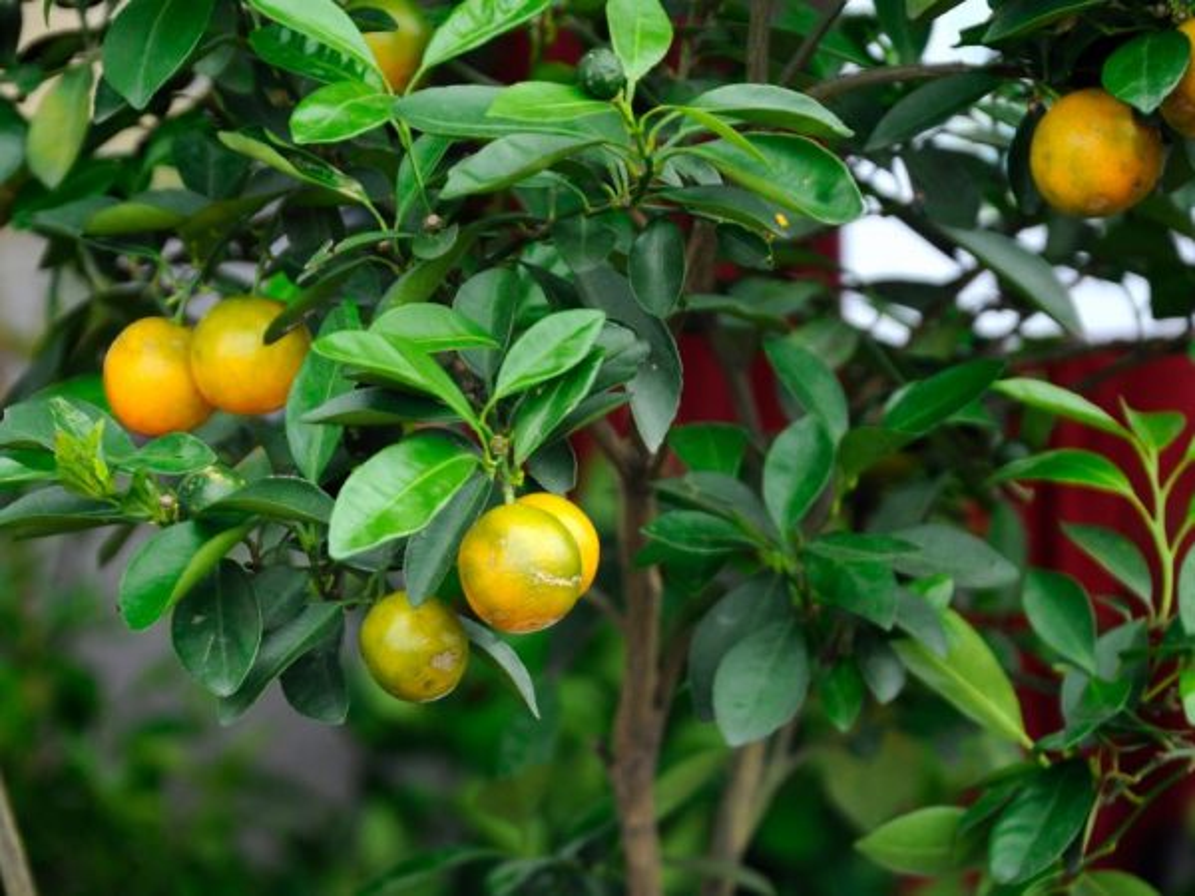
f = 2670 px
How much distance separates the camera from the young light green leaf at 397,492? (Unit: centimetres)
72.8
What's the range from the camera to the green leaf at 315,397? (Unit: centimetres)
81.1
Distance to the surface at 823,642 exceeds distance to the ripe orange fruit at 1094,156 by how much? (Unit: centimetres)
13.8
